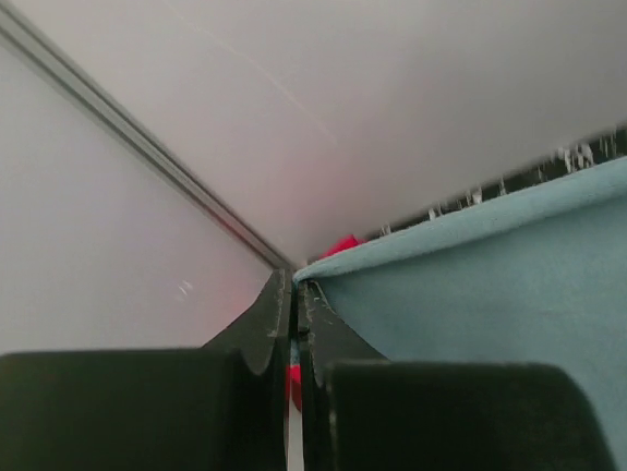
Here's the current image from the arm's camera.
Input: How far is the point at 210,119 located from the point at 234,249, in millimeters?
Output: 229
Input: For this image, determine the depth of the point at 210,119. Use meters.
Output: 0.606
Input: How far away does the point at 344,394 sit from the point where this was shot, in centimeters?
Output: 3.3
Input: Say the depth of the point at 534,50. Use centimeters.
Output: 57.1
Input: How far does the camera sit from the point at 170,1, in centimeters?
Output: 48.4
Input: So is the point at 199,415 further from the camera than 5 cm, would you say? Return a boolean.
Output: false
